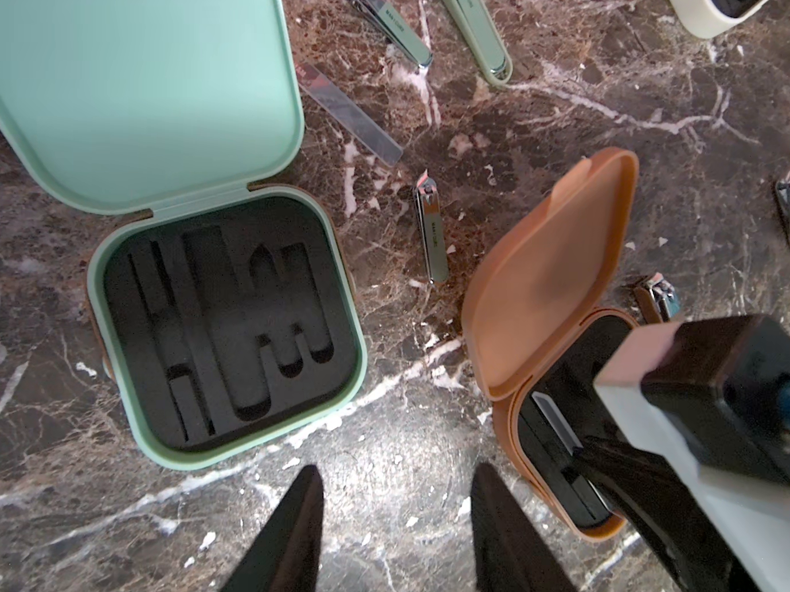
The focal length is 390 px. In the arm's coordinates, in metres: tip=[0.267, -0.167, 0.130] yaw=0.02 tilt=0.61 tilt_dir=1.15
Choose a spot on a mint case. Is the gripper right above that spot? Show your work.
Mint case: pixel (92, 51)
Going straight down, the gripper lands at: (336, 391)
Gap right in the image ≈ -0.094 m
Gap up in the image ≈ 0.126 m
Image right, in the arm's axes = (cos(yaw), sin(yaw)) = (cos(0.02), sin(0.02)) = (1.000, 0.020)
Image up, in the arm's axes = (-sin(yaw), cos(yaw)) = (-0.020, 1.000)
Move = gap right × image right + gap up × image up = -0.094 × (1.000, 0.020) + 0.126 × (-0.020, 1.000) = (-0.097, 0.124) m
Target = tip + move = (0.267, -0.167) + (-0.097, 0.124) = (0.170, -0.043) m
Length of the move = √((-0.097)² + 0.124²) = 0.157 m
Lined up (within 0.02 m)? 0.157 ≥ 0.02, so no
